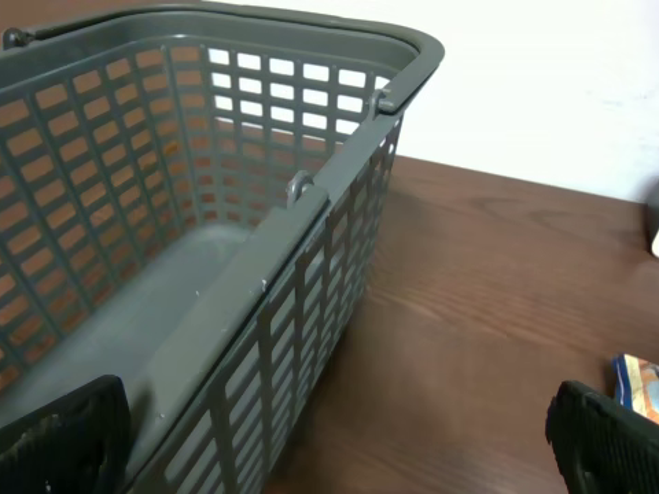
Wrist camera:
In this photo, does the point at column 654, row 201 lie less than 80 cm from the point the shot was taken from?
yes
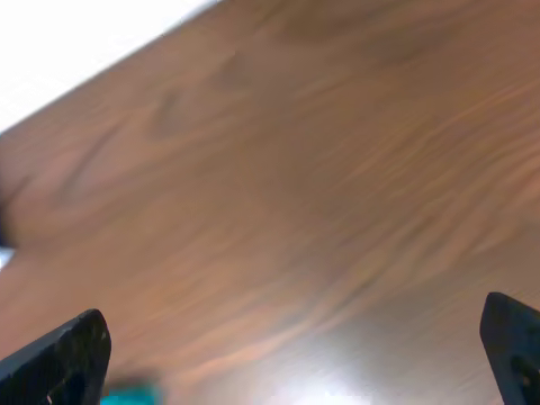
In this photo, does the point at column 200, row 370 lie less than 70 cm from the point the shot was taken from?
yes
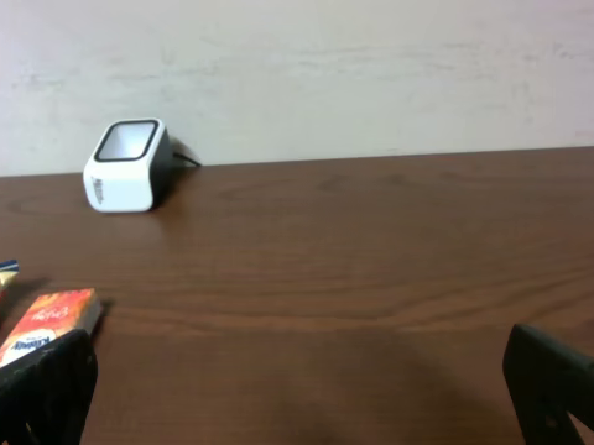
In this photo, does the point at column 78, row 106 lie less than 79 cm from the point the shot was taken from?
yes
